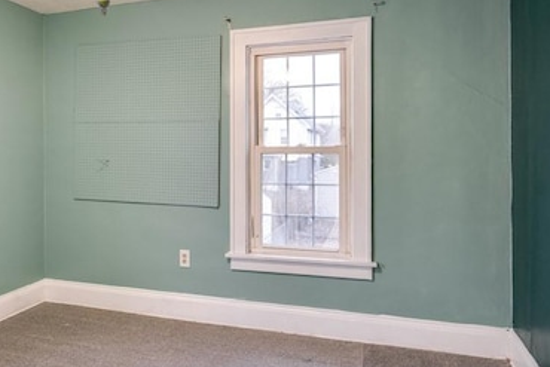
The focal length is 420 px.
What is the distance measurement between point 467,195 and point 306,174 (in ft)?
3.17

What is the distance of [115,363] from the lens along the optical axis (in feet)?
7.88

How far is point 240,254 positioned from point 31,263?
169cm

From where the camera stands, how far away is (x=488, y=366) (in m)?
2.49

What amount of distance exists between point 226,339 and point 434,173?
5.42 feet

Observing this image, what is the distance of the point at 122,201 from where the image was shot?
3.14 m

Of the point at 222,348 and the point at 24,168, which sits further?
the point at 24,168

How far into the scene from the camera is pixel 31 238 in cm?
321

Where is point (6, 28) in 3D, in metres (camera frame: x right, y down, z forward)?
(-1.95, -1.13, 2.86)

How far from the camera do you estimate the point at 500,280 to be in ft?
8.45

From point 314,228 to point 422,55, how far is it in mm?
1279

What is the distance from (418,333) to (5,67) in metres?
3.30

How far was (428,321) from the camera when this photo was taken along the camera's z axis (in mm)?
2683

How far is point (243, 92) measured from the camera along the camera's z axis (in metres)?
2.84

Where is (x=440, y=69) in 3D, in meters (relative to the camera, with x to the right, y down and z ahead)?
(0.98, -0.69, 2.56)

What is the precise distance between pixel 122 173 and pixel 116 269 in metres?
0.73

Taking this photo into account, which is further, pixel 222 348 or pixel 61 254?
pixel 61 254

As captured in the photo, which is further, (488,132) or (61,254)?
(61,254)

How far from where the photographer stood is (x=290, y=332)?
113 inches

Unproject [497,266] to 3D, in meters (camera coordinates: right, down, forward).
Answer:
(1.26, 0.47, 2.57)

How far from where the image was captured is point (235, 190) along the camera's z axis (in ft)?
9.55
